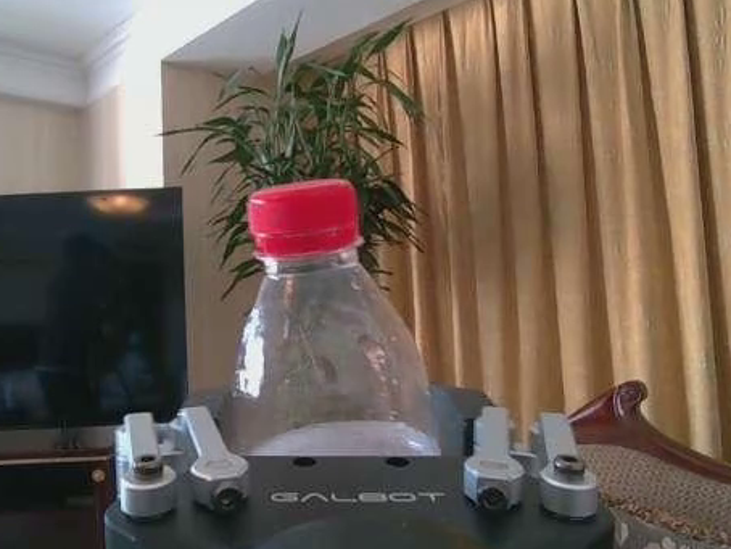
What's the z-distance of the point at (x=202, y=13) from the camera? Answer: 2.49 m
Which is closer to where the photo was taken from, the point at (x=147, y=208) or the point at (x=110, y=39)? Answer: the point at (x=147, y=208)
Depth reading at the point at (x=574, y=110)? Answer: 2.32 m
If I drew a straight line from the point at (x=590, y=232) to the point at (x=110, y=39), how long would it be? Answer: 2.39 m
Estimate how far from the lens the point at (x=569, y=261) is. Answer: 2.34 m
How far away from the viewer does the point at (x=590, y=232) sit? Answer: 2.30 m
